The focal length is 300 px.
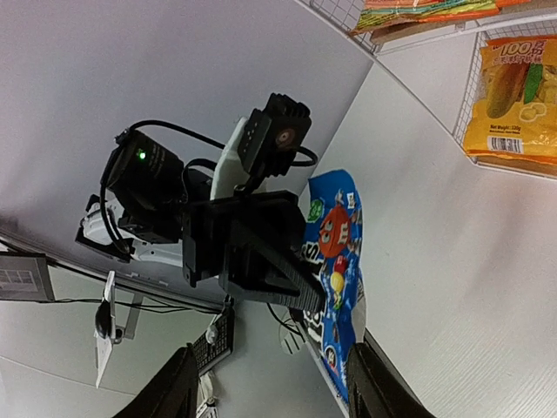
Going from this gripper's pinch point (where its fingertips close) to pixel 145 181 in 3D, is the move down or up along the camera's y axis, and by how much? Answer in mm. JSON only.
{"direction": "up", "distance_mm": 75}

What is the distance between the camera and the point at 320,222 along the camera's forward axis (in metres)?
0.178

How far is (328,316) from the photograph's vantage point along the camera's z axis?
0.523 feet

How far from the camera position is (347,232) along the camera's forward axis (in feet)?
0.513

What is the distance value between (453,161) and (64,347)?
167.3 cm

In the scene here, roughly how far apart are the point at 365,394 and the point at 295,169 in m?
0.679

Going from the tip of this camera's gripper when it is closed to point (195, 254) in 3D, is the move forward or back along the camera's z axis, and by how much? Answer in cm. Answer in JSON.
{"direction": "forward", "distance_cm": 11.2}

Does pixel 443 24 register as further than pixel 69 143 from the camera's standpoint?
No

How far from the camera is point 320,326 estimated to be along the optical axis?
0.556 feet

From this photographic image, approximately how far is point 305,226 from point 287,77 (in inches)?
21.50

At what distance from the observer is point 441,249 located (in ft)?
1.210

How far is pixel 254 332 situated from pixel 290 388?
20.2cm

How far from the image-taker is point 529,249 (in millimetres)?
256

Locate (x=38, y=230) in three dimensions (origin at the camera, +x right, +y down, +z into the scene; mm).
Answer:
(-583, 52, 589)

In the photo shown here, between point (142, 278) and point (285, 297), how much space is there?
2.207 feet

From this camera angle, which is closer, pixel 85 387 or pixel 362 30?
pixel 362 30

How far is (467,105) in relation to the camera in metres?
0.313

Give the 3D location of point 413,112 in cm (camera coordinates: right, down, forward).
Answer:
(26.2, -18.0, 49.5)

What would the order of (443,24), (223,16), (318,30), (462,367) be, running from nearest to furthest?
1. (443,24)
2. (462,367)
3. (223,16)
4. (318,30)

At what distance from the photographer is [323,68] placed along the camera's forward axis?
0.649 m

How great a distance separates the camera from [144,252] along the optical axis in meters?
0.510

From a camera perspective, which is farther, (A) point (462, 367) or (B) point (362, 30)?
(A) point (462, 367)

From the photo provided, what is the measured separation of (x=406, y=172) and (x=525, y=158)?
23.3 cm

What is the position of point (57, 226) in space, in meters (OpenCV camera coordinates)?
(-0.528, 0.042, 0.602)

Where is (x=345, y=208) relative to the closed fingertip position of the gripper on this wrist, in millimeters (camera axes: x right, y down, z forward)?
(41, -53, 70)

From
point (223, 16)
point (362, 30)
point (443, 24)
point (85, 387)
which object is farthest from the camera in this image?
point (85, 387)

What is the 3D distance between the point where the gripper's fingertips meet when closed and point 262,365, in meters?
0.604
